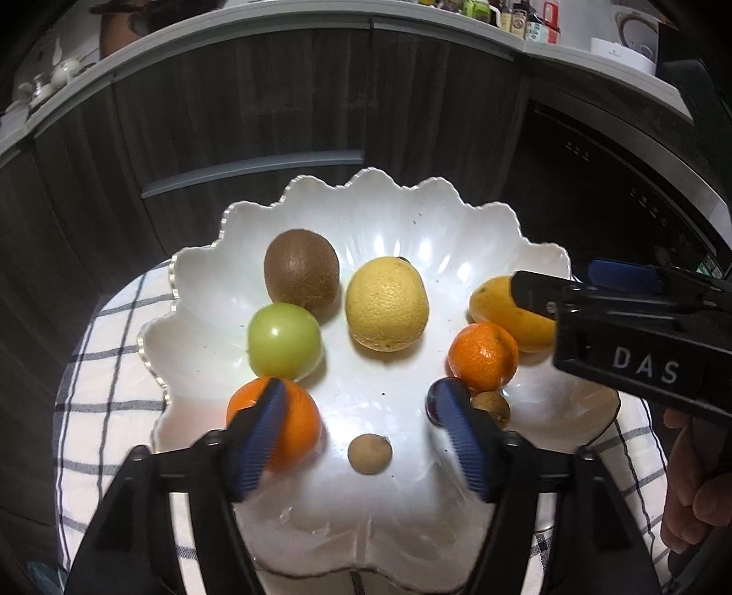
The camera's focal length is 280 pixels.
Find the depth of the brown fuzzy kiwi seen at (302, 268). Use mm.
Looks like 171 mm.

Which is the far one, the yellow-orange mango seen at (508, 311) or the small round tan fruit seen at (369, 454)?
The yellow-orange mango is more distant.

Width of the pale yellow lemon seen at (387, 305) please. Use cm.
The pale yellow lemon seen at (387, 305): about 5.0 cm.

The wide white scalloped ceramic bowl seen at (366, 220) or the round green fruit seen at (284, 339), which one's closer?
Closer: the round green fruit

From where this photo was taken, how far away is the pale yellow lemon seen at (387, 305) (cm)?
That's 15.5 cm.

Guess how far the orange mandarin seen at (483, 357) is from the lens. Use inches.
6.1 in, roughly.

